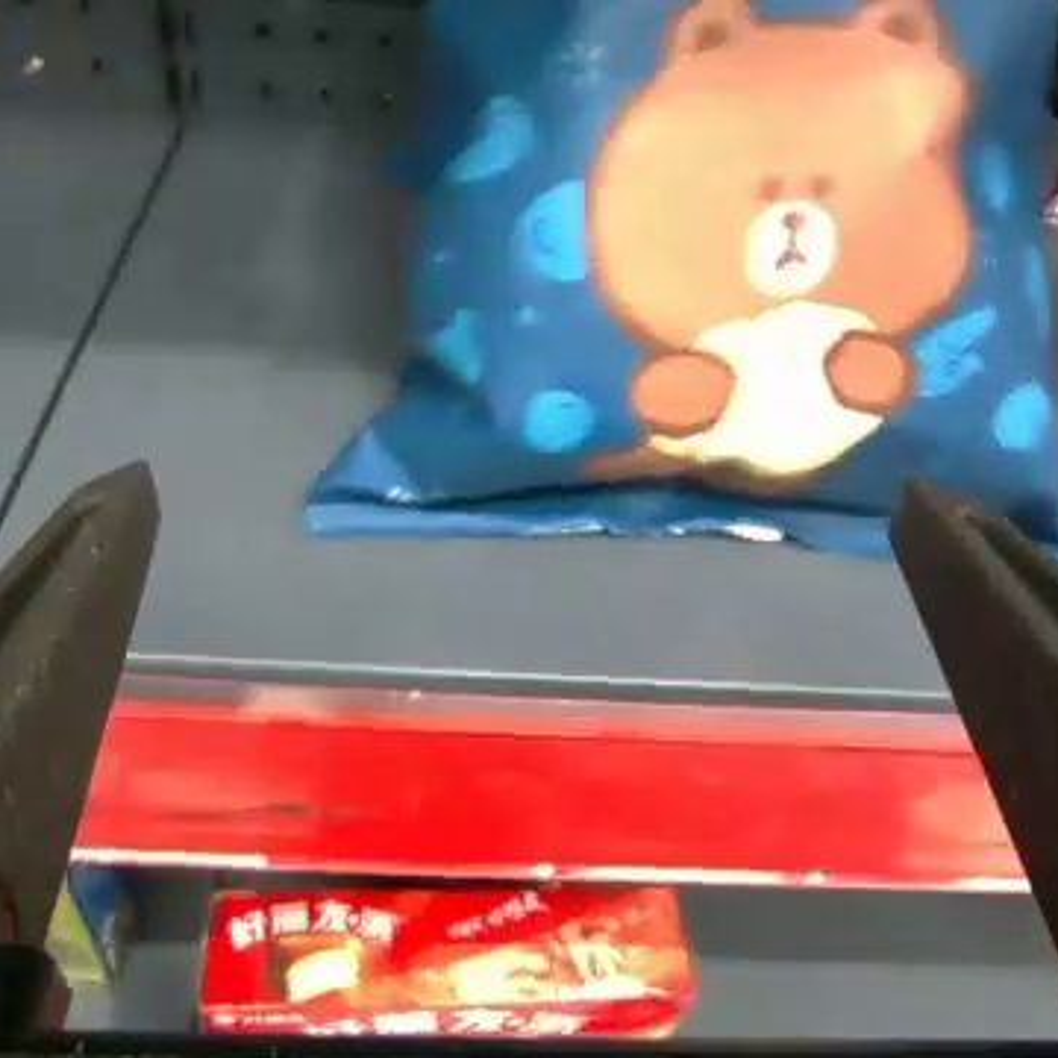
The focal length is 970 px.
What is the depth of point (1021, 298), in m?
0.226
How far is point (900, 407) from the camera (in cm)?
22.8
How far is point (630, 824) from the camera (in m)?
0.231
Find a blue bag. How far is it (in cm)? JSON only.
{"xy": [733, 177], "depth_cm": 20.6}
